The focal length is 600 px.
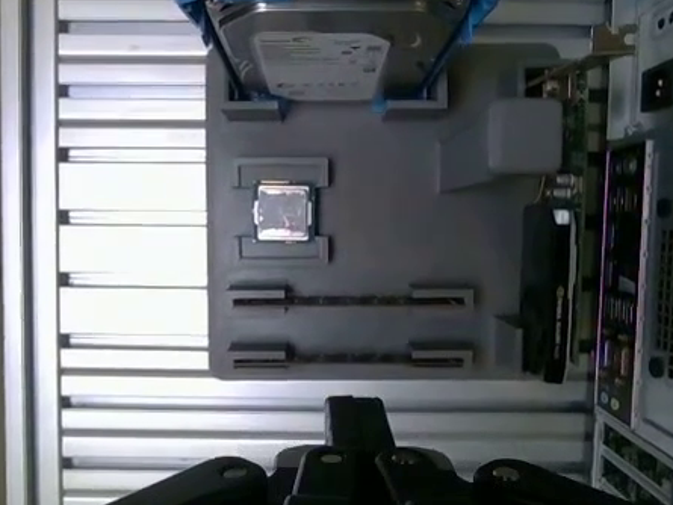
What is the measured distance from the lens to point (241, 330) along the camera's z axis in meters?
0.37

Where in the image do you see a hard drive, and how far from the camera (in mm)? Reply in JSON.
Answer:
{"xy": [334, 44], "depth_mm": 259}

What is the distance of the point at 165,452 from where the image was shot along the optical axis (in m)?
0.38

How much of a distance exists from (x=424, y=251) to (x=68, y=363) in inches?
9.29

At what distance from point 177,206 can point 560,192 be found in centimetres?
22.2

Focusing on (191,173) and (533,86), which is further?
(191,173)

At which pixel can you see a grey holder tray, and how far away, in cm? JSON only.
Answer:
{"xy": [410, 239], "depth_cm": 36.9}

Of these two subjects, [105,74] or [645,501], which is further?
[105,74]

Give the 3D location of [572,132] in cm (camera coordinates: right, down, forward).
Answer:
(11.8, -6.0, 30.3)

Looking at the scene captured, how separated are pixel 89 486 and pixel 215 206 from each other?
0.655 ft

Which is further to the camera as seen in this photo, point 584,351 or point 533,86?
point 584,351

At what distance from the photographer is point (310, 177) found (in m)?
0.36

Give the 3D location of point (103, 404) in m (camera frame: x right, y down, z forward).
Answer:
(-0.150, 0.098, 0.377)

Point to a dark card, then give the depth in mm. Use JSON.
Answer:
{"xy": [551, 301], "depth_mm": 305}

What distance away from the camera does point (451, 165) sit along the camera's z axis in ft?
1.10

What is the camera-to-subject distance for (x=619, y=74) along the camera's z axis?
366 millimetres

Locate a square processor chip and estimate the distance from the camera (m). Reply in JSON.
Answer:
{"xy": [282, 212], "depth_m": 0.355}

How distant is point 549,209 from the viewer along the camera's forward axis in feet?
1.01

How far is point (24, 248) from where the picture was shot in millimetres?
368

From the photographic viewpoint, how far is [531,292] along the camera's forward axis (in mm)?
331

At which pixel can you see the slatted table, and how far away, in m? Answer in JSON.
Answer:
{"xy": [123, 457], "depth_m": 0.378}

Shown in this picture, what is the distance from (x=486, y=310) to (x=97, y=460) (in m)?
0.27
